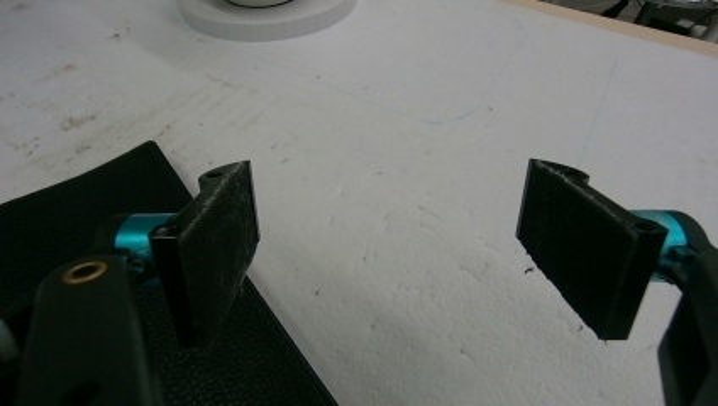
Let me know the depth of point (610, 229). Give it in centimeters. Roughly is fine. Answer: About 8 cm from the camera.
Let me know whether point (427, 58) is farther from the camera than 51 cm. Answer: no
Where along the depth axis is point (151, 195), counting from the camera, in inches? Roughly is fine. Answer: Estimated at 7 in.
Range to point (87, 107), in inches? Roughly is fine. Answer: Somewhere near 10 in.
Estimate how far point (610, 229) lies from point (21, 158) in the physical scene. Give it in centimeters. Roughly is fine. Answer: Estimated: 30 cm.
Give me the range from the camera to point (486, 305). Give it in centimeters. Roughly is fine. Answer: Around 16 cm.
